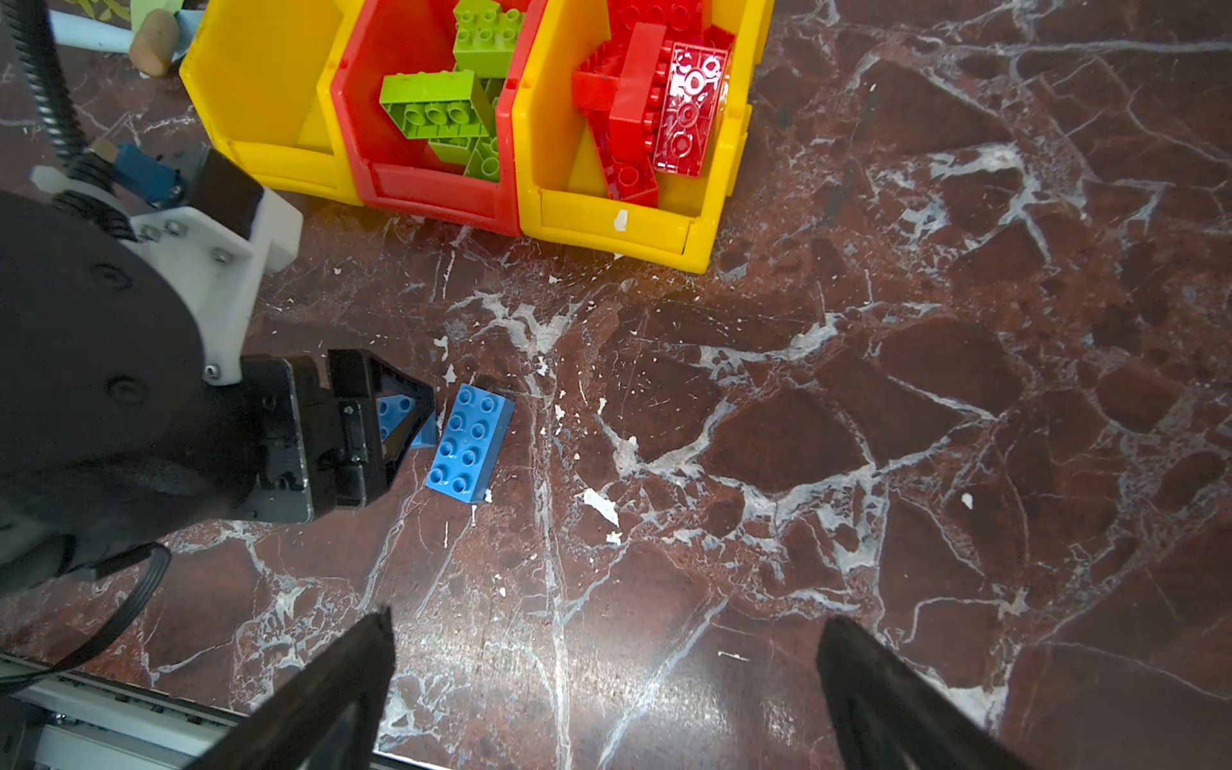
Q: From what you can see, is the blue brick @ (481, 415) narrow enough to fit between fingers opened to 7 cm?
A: yes
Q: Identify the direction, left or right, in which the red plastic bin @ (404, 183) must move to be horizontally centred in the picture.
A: right
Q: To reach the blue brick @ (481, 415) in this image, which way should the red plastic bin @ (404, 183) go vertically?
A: down
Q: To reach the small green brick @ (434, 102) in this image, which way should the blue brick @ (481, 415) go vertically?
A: up
